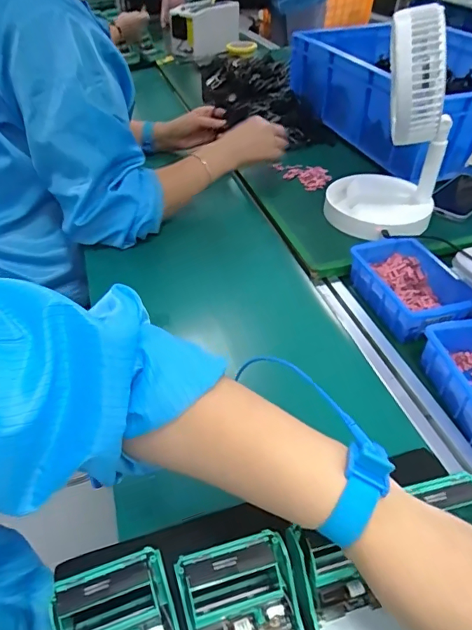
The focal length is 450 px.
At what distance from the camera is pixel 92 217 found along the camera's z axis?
2.055ft

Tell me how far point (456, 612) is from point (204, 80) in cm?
112.9

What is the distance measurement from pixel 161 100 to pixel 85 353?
975mm

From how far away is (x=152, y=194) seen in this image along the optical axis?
63.8 cm

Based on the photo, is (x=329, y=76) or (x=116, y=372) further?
(x=329, y=76)

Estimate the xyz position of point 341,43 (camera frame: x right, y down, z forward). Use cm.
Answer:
(21.8, -56.9, 94.3)

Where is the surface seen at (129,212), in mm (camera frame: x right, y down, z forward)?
(-155, -149, 638)

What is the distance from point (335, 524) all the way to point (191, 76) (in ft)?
4.14

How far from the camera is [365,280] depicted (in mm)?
596

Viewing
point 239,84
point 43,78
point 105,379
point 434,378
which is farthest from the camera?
point 239,84

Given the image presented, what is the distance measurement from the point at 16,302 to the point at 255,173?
60.6cm

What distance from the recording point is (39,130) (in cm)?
56.5

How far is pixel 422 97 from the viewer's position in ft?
1.72

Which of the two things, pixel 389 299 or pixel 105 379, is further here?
pixel 389 299

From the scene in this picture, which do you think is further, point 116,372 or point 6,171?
point 6,171

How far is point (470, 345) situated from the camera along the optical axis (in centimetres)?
51.9

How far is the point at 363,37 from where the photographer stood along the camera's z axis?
0.94m

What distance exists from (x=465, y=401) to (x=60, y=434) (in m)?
0.38

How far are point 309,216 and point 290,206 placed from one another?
0.135 ft

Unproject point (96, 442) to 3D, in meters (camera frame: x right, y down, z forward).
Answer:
(-0.080, 0.073, 0.254)

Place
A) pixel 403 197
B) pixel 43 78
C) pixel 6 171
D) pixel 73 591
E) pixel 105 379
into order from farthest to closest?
pixel 403 197
pixel 6 171
pixel 43 78
pixel 73 591
pixel 105 379

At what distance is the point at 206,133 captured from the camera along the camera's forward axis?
0.86 meters

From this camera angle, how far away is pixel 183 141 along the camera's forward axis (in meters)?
0.86
